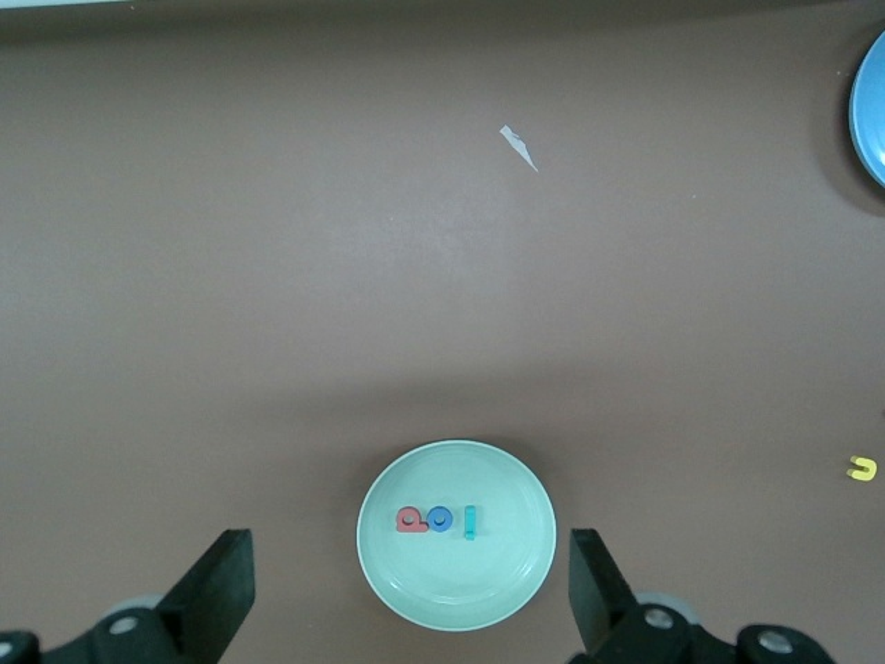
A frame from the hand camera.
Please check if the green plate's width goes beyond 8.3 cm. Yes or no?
Yes.
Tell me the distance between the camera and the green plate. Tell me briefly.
Its depth is about 55.5 cm.
